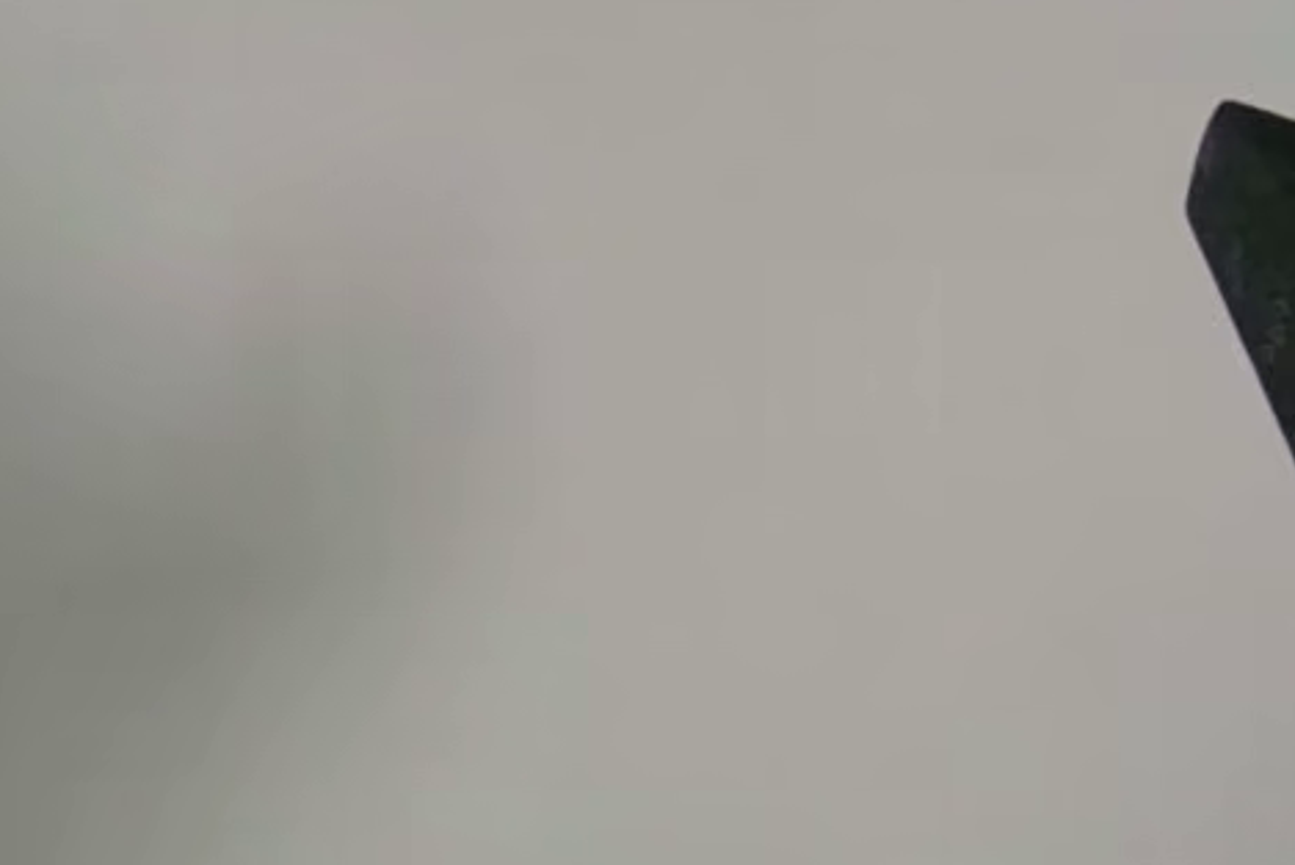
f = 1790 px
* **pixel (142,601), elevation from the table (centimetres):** 0.0
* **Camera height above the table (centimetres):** 33.9
